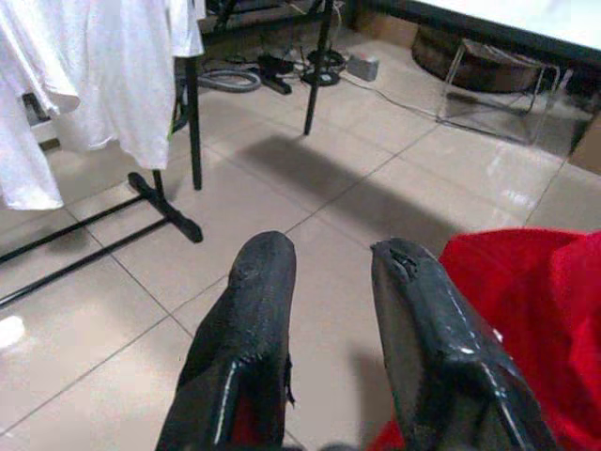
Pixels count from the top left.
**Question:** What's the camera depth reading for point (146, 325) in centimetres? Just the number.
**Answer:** 83.6

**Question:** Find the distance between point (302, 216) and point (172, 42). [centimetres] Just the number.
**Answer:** 57.1

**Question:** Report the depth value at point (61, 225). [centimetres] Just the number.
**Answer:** 100.1

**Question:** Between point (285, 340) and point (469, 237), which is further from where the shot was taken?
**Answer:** point (469, 237)

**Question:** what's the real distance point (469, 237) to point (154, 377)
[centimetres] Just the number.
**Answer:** 67.8

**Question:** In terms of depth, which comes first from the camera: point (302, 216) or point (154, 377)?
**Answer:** point (154, 377)

